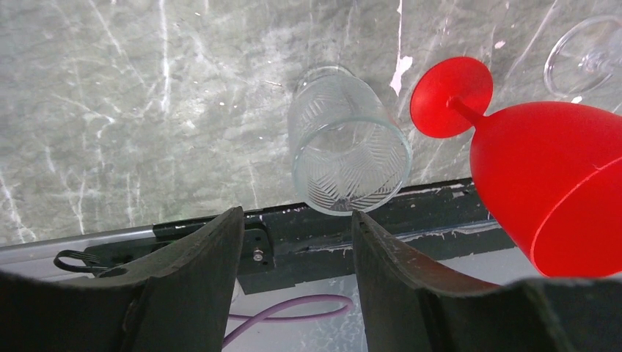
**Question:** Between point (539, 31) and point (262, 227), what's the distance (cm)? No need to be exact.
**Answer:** About 31 cm.

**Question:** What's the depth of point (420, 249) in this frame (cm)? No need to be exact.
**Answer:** About 38 cm.

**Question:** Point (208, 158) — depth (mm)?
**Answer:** About 293 mm.

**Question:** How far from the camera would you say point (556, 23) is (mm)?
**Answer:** About 252 mm.

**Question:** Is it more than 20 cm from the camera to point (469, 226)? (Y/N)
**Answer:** Y.

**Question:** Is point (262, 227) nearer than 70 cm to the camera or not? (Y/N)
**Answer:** Y.

